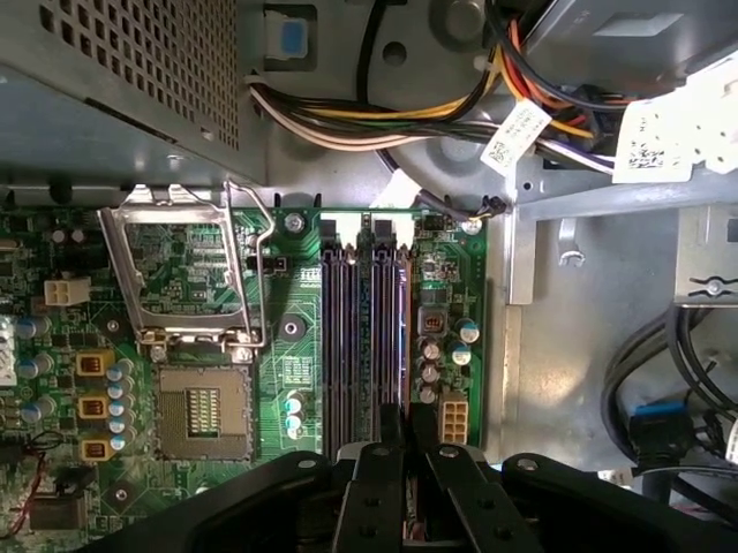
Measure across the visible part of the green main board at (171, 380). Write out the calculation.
Physical size ~ 13.0 cm
Edges: (19, 380), (321, 380)
Apparent size = 321 - 19 = 302 px
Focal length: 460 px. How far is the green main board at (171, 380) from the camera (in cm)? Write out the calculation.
Distance = focal length * physical size / apparent size = 460 * 13.0 / 302 = 19.8 cm
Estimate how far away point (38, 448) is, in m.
0.20
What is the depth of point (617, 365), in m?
0.20
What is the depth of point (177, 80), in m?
0.10
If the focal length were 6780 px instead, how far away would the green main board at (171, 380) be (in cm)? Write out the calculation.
Distance = focal length * physical size / apparent size = 6780 * 13.0 / 302 = 291.9 cm
